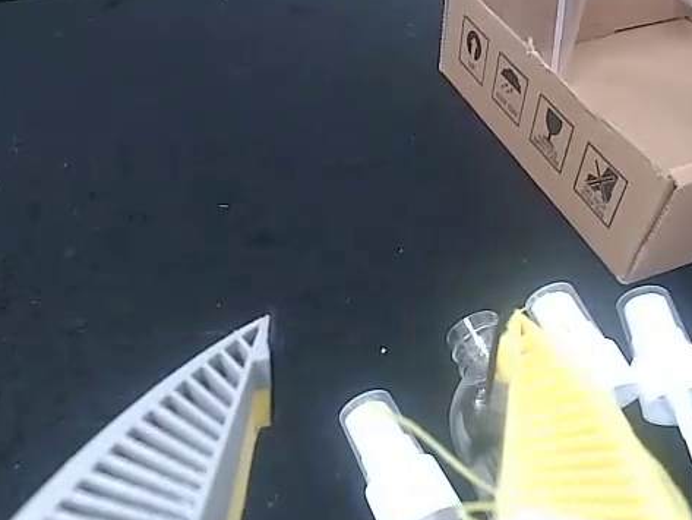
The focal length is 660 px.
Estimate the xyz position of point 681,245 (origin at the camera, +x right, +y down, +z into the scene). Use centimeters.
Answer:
(11.7, -0.5, 23.3)

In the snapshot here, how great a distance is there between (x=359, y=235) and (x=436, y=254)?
31mm

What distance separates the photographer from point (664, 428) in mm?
204

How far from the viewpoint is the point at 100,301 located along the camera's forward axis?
24.2cm

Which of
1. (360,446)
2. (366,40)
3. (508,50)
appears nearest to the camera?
(360,446)

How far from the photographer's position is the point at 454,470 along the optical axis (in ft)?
0.648

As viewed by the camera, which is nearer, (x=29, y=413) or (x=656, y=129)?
(x=29, y=413)

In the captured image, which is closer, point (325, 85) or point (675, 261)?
point (675, 261)

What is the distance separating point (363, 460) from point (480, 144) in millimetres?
159

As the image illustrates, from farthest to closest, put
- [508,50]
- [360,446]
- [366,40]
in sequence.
[366,40]
[508,50]
[360,446]

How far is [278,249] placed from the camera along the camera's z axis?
256 mm

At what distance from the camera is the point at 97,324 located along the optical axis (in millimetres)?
235

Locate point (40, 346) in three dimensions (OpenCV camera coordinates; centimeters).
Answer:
(-10.4, 2.9, 23.0)

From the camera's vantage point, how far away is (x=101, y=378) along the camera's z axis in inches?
8.70

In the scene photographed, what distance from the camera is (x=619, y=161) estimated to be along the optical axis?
220 mm

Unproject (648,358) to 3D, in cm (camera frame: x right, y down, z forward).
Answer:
(9.4, 3.0, 20.7)

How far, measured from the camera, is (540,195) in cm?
27.2

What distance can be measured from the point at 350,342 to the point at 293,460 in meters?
0.045

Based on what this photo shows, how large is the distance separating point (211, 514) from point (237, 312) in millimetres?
148

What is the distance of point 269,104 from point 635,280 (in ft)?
0.591

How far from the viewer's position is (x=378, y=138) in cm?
30.0

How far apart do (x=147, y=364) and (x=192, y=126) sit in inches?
5.06

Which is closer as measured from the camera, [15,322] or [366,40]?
[15,322]
